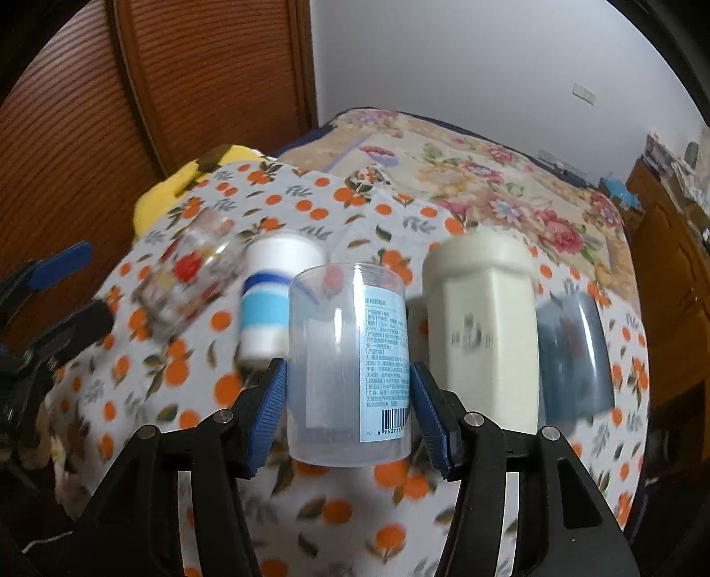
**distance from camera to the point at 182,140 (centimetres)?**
It's 59.8 cm away.

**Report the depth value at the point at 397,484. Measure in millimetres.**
Close to 153 mm.

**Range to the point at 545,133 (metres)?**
It's 1.273 m away.

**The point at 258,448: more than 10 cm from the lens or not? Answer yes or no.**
no

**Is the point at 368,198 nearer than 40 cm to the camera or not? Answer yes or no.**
yes

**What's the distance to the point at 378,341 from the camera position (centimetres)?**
10.0 cm from the camera.

